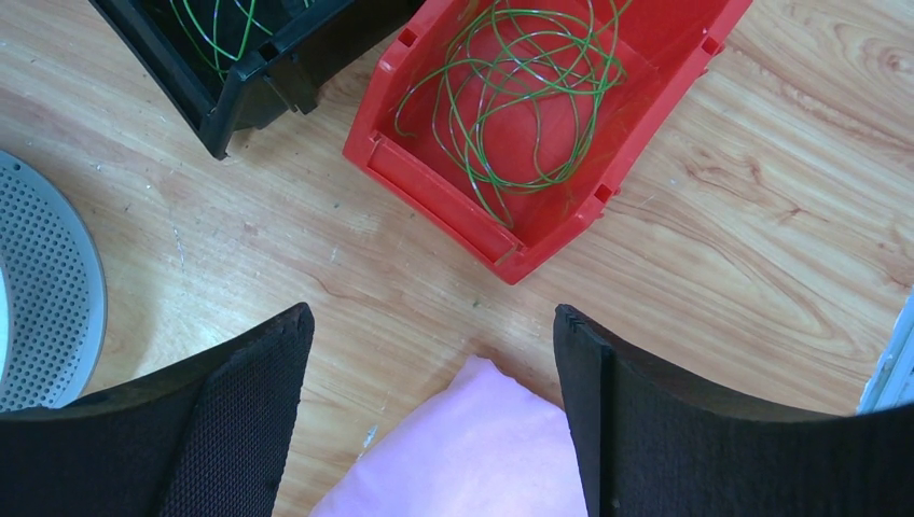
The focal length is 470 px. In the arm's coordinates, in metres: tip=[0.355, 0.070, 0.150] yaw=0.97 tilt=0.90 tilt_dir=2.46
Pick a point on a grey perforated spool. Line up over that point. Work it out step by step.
Grey perforated spool: at (49, 255)
Where the gripper would land: (420, 293)
Offset right in the picture ≈ -0.210 m
Offset up in the picture ≈ 0.021 m
Picture right, in the arm's axes = (cos(yaw), sin(yaw)) = (cos(0.97), sin(0.97)) = (0.565, 0.825)
Picture up, in the arm's axes = (-sin(yaw), cos(yaw)) = (-0.825, 0.565)
Move = offset right × picture right + offset up × picture up = -0.210 × (0.565, 0.825) + 0.021 × (-0.825, 0.565) = (-0.136, -0.161) m
Goal = tip + move = (0.355, 0.070) + (-0.136, -0.161) = (0.219, -0.091) m
Distance to move = √((-0.136)² + (-0.161)²) = 0.211 m
Lined up already (within 0.02 m)? 0.211 ≥ 0.02, so no
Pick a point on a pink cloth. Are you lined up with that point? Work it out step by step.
Pink cloth: at (478, 460)
Where the gripper would land: (420, 293)
Offset right in the picture ≈ 0.031 m
Offset up in the picture ≈ -0.090 m
Picture right, in the arm's axes = (cos(yaw), sin(yaw)) = (cos(0.97), sin(0.97)) = (0.565, 0.825)
Picture up, in the arm's axes = (-sin(yaw), cos(yaw)) = (-0.825, 0.565)
Move = offset right × picture right + offset up × picture up = 0.031 × (0.565, 0.825) + (-0.090) × (-0.825, 0.565) = (0.092, -0.025) m
Goal = tip + move = (0.355, 0.070) + (0.092, -0.025) = (0.447, 0.045) m
Distance to move = √(0.092² + (-0.025)²) = 0.095 m
Lined up (within 0.02 m)? 0.095 ≥ 0.02, so no
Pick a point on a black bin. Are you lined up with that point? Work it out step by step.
Black bin: at (309, 37)
Where the gripper would land: (420, 293)
Offset right in the picture ≈ -0.052 m
Offset up in the picture ≈ 0.117 m
Picture right, in the arm's axes = (cos(yaw), sin(yaw)) = (cos(0.97), sin(0.97)) = (0.565, 0.825)
Picture up, in the arm's axes = (-sin(yaw), cos(yaw)) = (-0.825, 0.565)
Move = offset right × picture right + offset up × picture up = -0.052 × (0.565, 0.825) + 0.117 × (-0.825, 0.565) = (-0.126, 0.023) m
Goal = tip + move = (0.355, 0.070) + (-0.126, 0.023) = (0.229, 0.093) m
Distance to move = √((-0.126)² + 0.023²) = 0.128 m
Lined up (within 0.02 m)? 0.128 ≥ 0.02, so no
